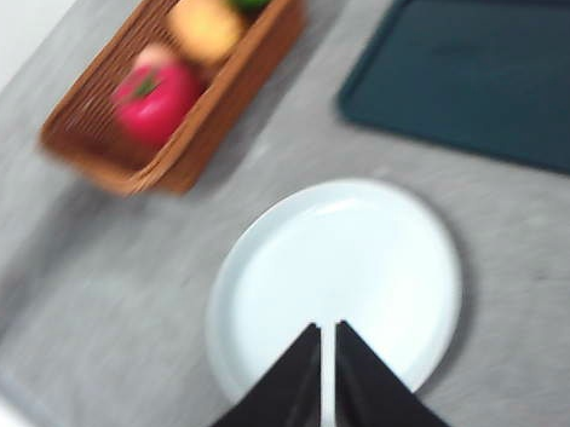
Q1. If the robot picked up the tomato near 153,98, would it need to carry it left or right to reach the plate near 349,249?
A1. right

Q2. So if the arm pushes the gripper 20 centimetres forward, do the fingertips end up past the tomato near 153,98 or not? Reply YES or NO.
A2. NO

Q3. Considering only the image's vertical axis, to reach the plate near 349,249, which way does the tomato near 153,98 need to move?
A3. down

